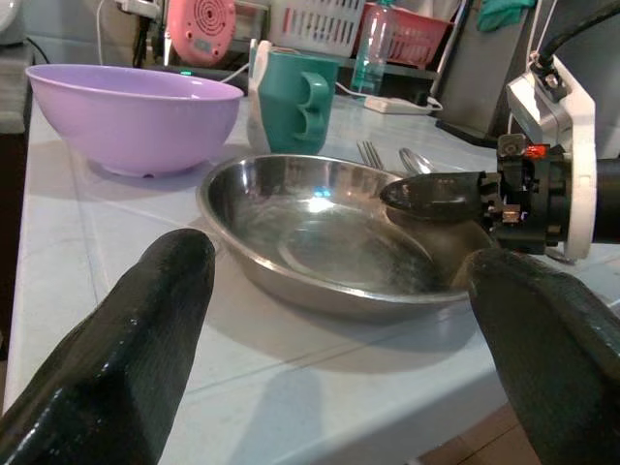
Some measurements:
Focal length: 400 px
What's the distance from my viewpoint to the plate @ (328, 242) (centimetres)? About 24.2 cm from the camera.
How far is it from the plate @ (328, 242) over to the spot at (334, 389) (centimetres)? 11.4 cm or so.
Measure the straight-line distance from the spot at (246, 249) to the spot at (278, 450). (Unit: centimetres) Best guess: 8.0 cm.
Does the camera see the spot at (246, 249) at a greater distance than the spot at (483, 324)? Answer yes or no. yes
